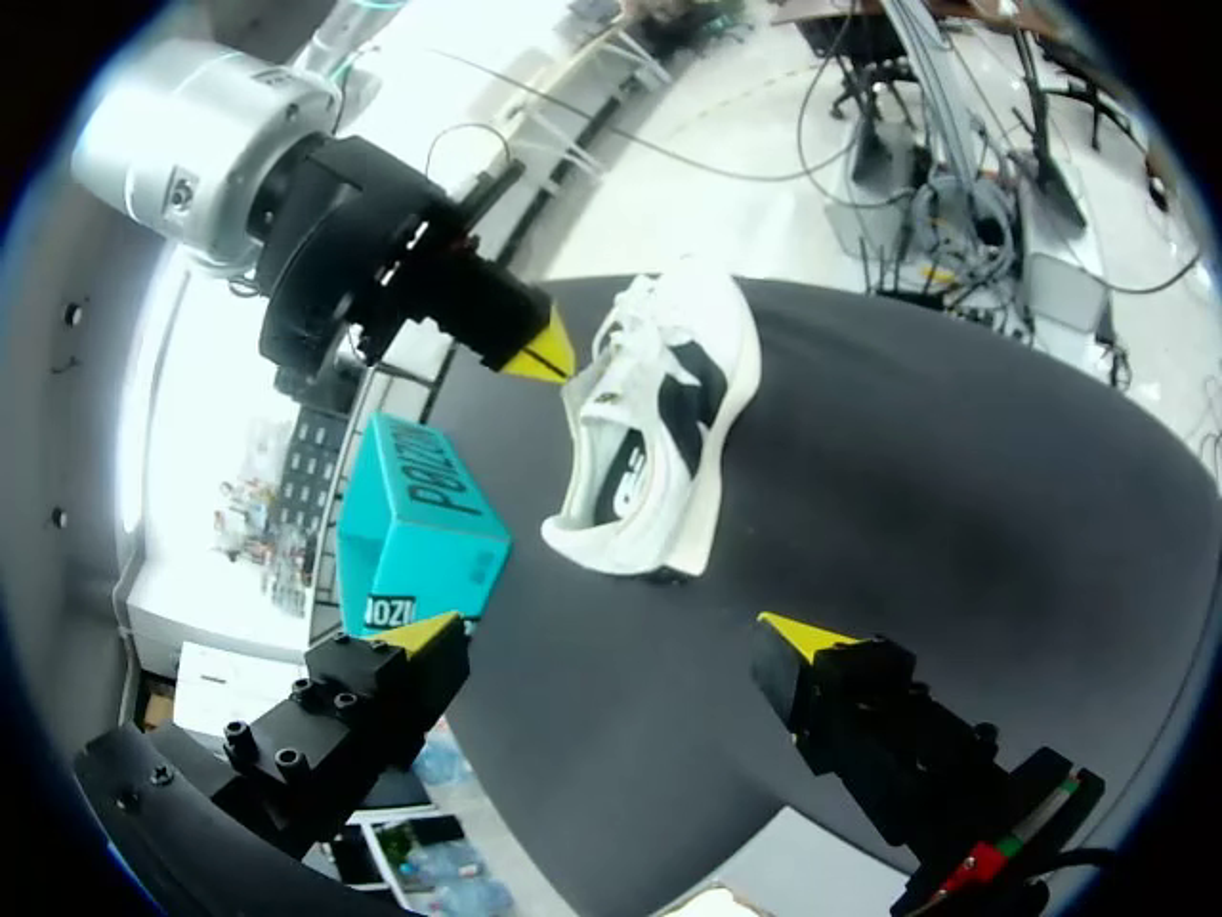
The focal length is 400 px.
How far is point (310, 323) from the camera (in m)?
0.093
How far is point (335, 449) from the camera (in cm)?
224.9
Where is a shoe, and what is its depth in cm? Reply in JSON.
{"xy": [657, 430], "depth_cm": 26.3}
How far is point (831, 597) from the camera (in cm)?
23.0
